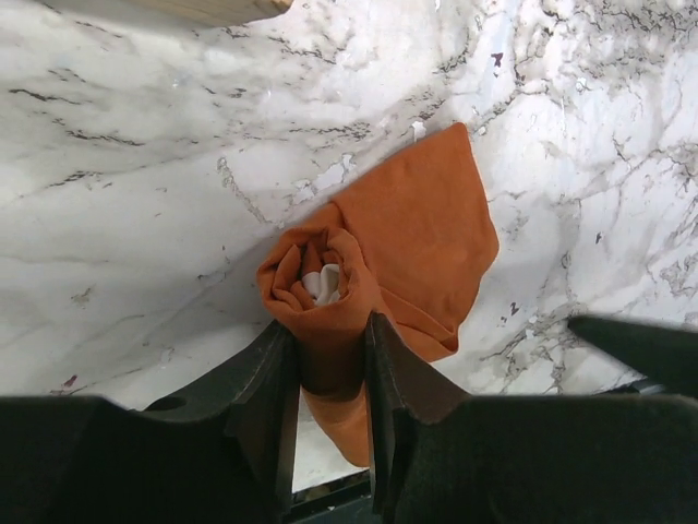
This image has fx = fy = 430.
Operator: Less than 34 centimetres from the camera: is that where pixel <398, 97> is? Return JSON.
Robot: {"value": true}
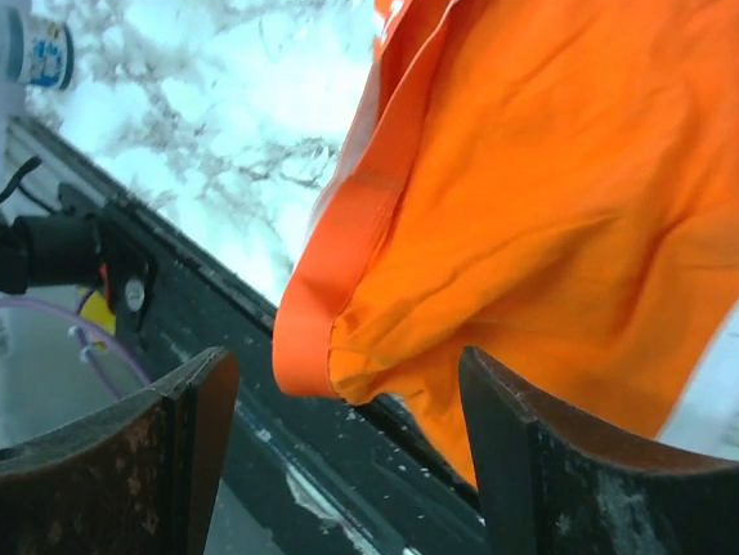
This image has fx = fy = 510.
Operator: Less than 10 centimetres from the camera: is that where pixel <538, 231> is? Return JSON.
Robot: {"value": false}
